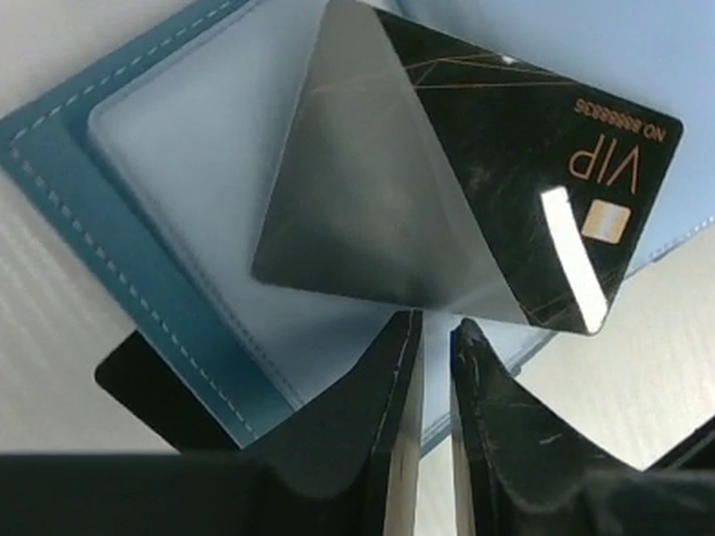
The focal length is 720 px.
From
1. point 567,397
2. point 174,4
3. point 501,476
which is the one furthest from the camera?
point 567,397

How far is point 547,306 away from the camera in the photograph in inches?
6.07

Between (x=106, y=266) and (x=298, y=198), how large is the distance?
3.6cm

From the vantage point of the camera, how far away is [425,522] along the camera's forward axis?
16.8 centimetres

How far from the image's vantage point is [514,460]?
0.252 feet

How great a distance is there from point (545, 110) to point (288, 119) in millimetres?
50

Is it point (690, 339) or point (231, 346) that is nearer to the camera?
point (231, 346)

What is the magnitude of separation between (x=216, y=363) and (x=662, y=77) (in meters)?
0.11

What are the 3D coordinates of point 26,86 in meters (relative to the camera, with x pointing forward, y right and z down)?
(0.125, -0.056, -0.031)

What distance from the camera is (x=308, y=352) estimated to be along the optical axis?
143 millimetres

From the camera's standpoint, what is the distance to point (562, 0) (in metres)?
0.14

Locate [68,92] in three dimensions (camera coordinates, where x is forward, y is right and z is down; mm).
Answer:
(126, -49, -30)

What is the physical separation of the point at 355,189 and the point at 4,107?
0.199 feet

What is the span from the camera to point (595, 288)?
156 mm

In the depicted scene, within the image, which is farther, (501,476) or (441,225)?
(441,225)

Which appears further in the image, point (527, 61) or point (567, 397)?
point (567, 397)

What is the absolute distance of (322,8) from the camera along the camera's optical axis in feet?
0.43

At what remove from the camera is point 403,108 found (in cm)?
13.1

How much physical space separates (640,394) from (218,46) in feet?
0.45

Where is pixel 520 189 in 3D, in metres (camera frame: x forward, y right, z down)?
(0.142, 0.033, -0.016)

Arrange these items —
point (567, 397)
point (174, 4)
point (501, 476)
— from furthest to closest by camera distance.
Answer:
point (567, 397) > point (174, 4) > point (501, 476)

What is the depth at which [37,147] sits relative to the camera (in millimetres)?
125
